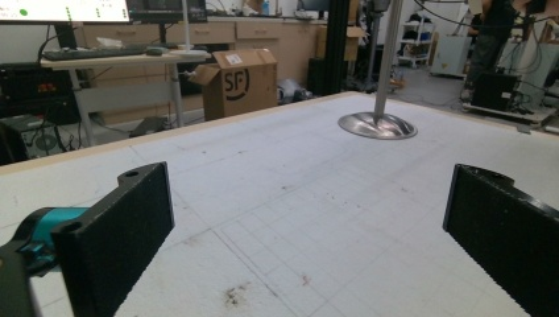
- If I'm looking through this camera, how far away is the white gridded mat at pixel [297, 218] (centimetres)? Answer in a sentence.
- The camera is separated from the white gridded mat at pixel [297, 218] by 29.6cm.
- Which object has the greater depth, the cardboard box at pixel [240, 82] or the point at [21, 184]? Answer in a sentence.
- When the cardboard box at pixel [240, 82] and the point at [21, 184] are compared by camera distance, the farther is the cardboard box at pixel [240, 82].
- Please report the distance between the lens and the point at [78, 182]. Give it in centimetres. Answer in a sentence.
- From the viewpoint of this photo, the point at [78, 182] is 34.5cm away.
- Need to know if the point at [340, 239] is further from the camera than the point at [100, 31].
- No
